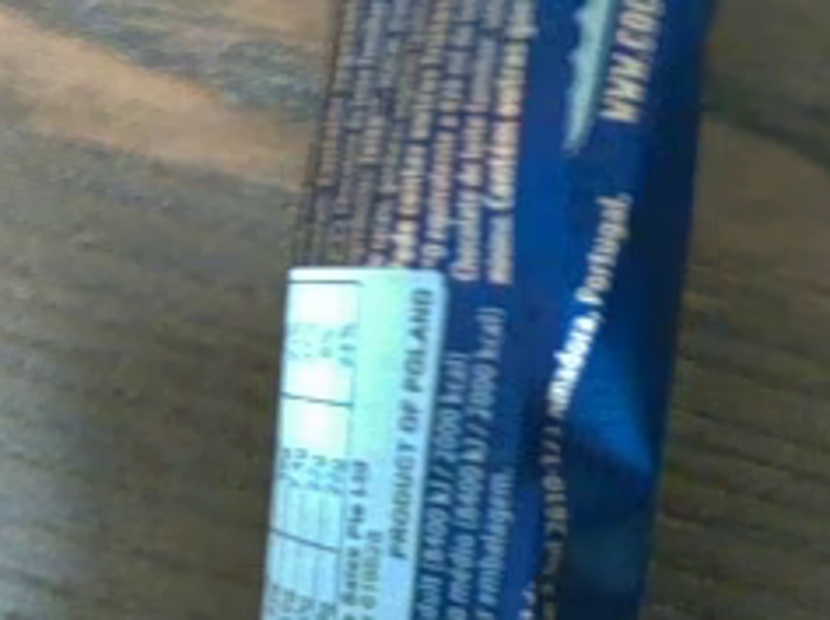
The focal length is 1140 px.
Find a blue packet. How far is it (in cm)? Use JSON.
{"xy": [481, 310], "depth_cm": 6.8}
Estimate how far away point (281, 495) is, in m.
0.08
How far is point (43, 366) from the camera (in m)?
0.10
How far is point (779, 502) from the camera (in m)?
0.10
